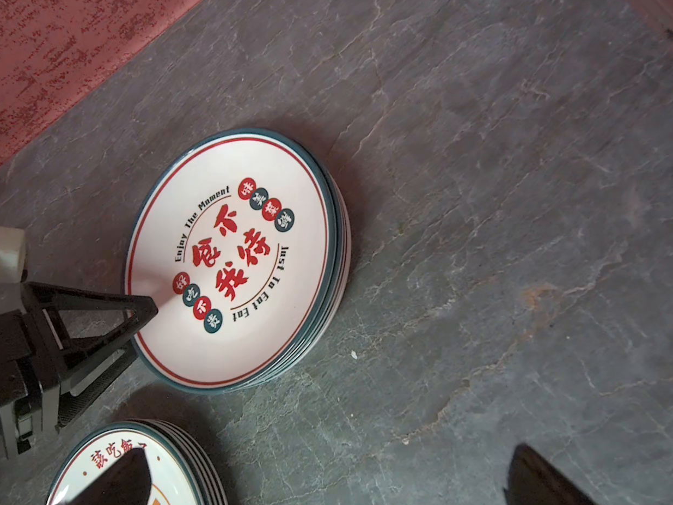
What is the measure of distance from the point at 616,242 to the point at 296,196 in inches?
8.44

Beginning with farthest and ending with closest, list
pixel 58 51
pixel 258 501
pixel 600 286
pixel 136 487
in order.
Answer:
1. pixel 58 51
2. pixel 258 501
3. pixel 600 286
4. pixel 136 487

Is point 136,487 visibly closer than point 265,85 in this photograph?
Yes

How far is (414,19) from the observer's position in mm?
331

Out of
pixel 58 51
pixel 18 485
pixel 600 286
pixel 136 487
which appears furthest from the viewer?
pixel 58 51

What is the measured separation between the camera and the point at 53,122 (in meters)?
0.509

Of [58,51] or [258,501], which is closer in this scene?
[258,501]

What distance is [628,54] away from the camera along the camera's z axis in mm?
261

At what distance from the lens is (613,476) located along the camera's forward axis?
20.9cm

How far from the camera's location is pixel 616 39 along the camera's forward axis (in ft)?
0.872

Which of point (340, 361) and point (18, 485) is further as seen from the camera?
point (18, 485)

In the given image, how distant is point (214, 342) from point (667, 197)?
32.1cm

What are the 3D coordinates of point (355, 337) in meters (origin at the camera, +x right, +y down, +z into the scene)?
(0.014, 0.061, 0.280)

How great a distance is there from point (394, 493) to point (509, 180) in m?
0.218

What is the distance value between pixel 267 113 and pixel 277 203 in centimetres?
11.8

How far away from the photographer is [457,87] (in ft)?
0.987

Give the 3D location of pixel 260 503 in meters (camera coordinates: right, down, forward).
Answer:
(-0.058, 0.179, 0.273)

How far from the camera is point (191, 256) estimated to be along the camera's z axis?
12.70 inches

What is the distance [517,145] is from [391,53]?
5.40 inches

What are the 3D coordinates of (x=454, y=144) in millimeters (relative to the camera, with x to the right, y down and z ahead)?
(90, -78, 290)

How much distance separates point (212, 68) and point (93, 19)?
18.2 centimetres

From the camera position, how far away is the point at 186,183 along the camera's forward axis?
1.076 feet

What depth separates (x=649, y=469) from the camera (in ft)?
0.670
